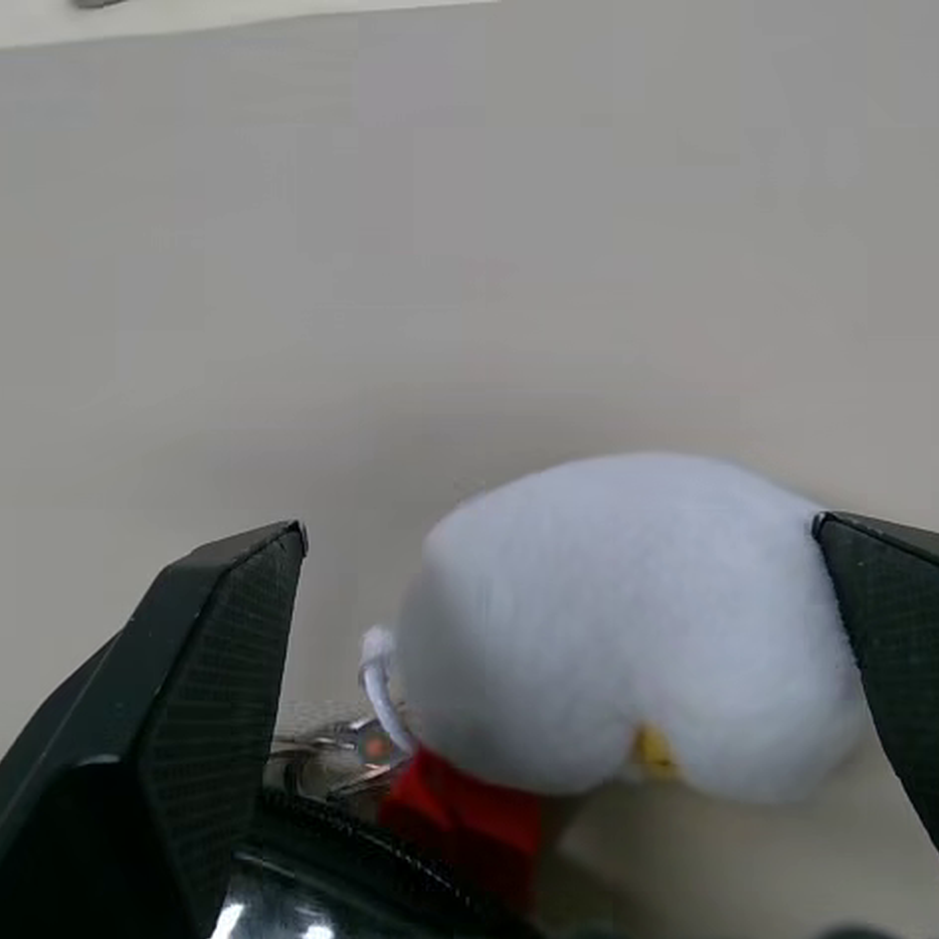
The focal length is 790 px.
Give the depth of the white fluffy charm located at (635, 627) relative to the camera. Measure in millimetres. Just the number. 97
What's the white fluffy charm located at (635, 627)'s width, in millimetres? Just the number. 55
